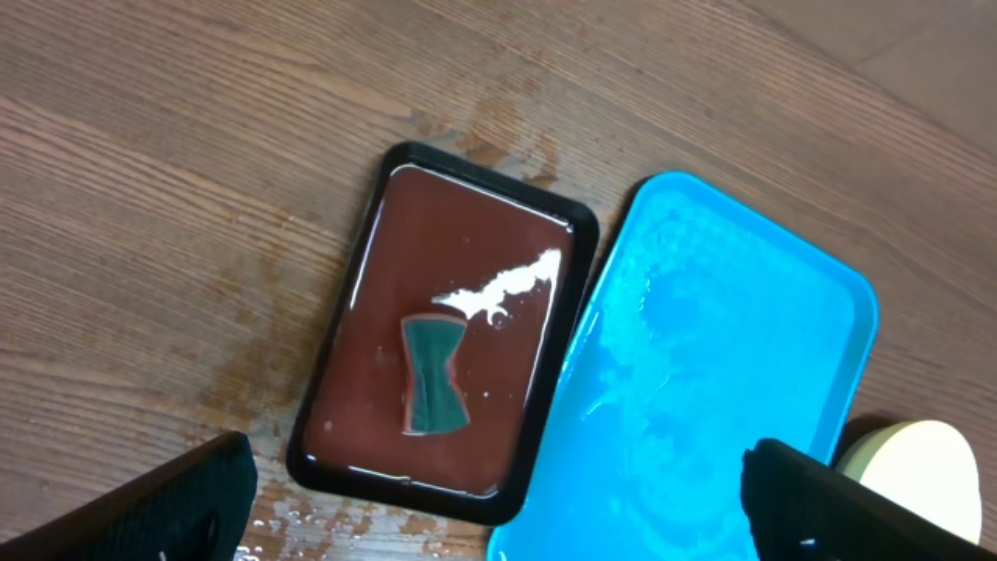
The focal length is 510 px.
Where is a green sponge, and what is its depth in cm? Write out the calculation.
Position in the image: (430, 329)
Edges: (435, 313), (437, 432)
Apparent size = √((437 − 435)² + (432 − 313)²) = 119 px
Physical size ≈ 9.9 cm
Depth = focal length × physical size ÷ apparent size = 510 × 9.9 ÷ 119 = 42.4 cm
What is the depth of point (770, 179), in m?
0.512
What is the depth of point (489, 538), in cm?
43.4
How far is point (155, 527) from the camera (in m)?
0.069
